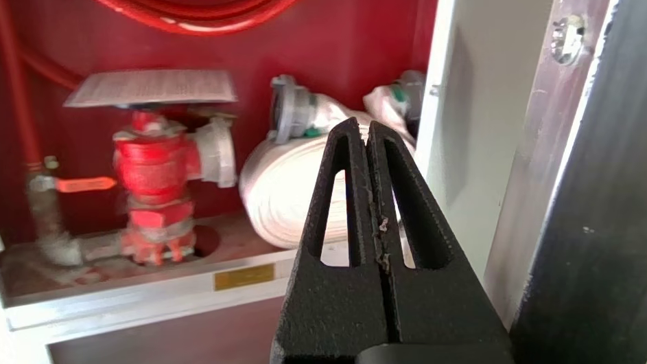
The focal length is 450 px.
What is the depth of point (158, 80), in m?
0.604
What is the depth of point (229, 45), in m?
0.687
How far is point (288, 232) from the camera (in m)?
0.716
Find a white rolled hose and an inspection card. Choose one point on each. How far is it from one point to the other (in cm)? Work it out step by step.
White rolled hose: at (280, 187), depth ≈ 68.2 cm
Inspection card: at (151, 87), depth ≈ 57.0 cm
Offset across the image ≈ 20.7 cm
Depth offset = 68.2 - 57.0 = 11.2 cm
Distance = sqrt(offset across the image^2 + depth offset^2) = sqrt(20.7^2 + 11.2^2) = 23.5 cm
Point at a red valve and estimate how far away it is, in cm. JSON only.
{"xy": [154, 169], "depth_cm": 60.9}
